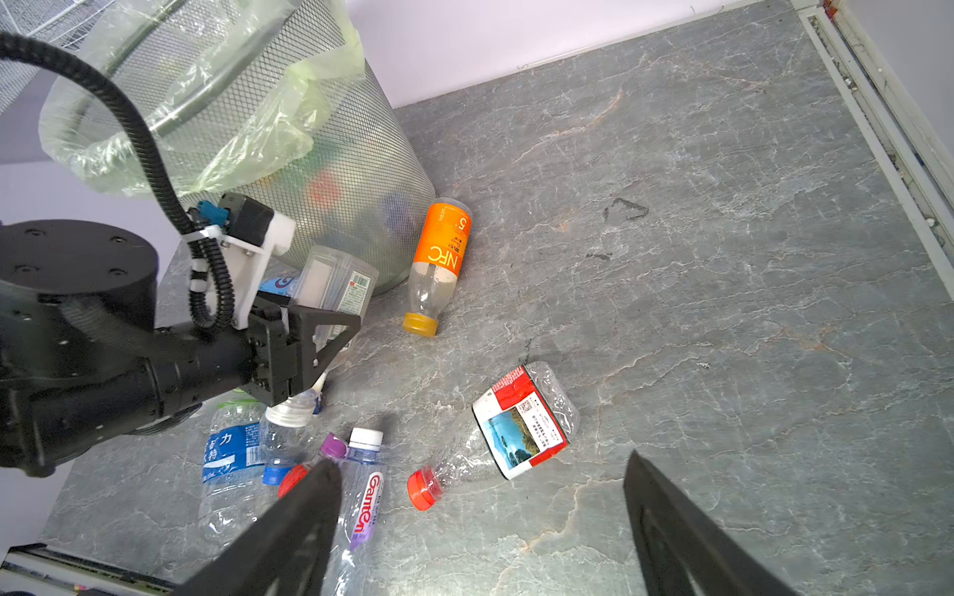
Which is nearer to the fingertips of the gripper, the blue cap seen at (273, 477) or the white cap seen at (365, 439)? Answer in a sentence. The jaws are nearer to one of the blue cap seen at (273, 477) and the white cap seen at (365, 439), namely the white cap.
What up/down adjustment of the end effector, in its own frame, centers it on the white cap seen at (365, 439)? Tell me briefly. You'd move 20.7 cm down.
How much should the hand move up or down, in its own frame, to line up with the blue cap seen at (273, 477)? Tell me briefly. It's 25.6 cm down.
